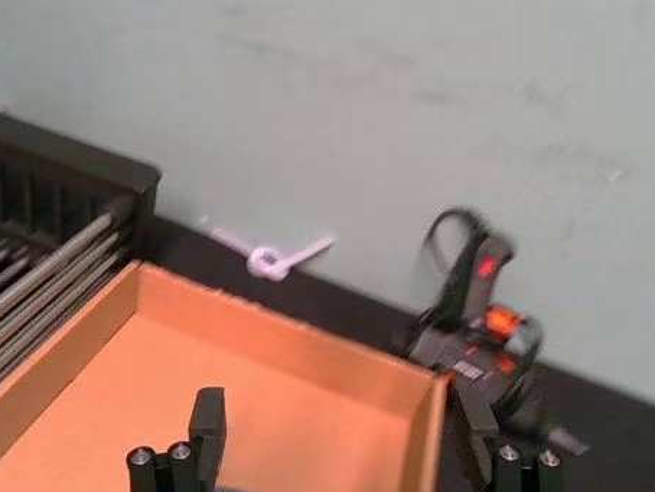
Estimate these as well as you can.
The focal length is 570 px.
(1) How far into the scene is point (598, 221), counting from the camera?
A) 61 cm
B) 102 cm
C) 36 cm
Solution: C) 36 cm
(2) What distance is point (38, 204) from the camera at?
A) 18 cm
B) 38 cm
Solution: B) 38 cm
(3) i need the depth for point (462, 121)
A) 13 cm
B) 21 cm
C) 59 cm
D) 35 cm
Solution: D) 35 cm
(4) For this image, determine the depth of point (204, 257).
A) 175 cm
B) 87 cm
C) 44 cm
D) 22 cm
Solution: C) 44 cm
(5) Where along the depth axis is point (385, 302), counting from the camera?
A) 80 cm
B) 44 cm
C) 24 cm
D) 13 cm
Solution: B) 44 cm
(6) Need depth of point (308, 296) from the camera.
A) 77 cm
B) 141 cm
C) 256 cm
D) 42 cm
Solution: D) 42 cm
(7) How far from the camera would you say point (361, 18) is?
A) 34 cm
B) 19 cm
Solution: A) 34 cm
